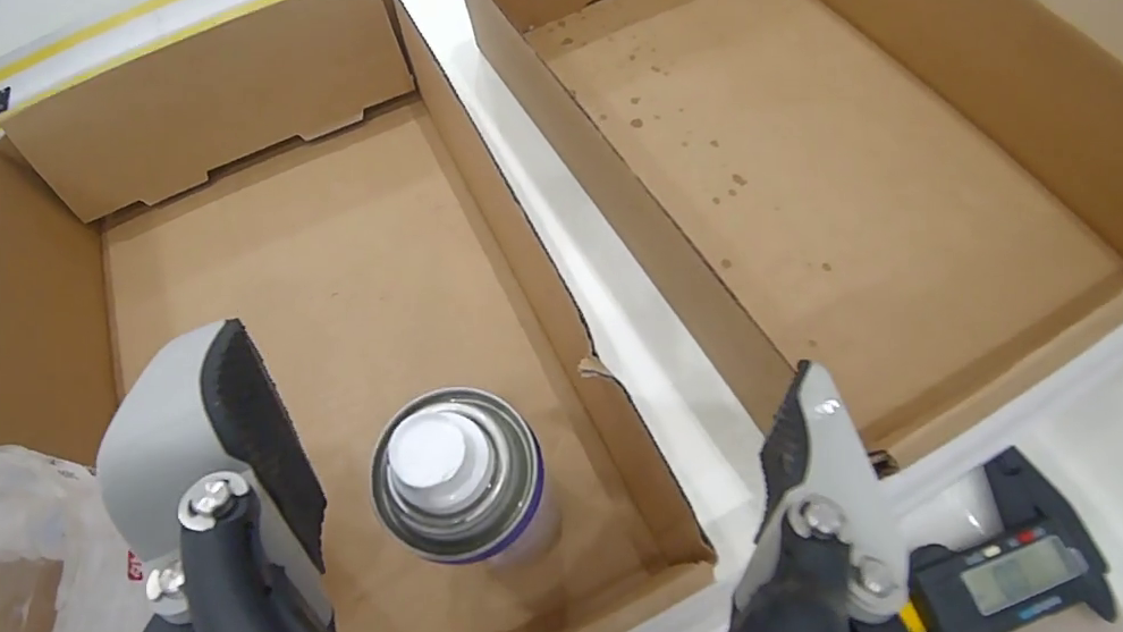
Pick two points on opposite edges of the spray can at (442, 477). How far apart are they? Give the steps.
True size ~ 4.3 cm
Endpoints: (370, 483), (546, 469)
Size in the image = sqrt((546 - 370)**2 + (483 - 469)**2) = 177 px
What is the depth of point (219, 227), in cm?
29.5
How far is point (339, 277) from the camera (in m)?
0.275
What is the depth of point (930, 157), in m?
0.276
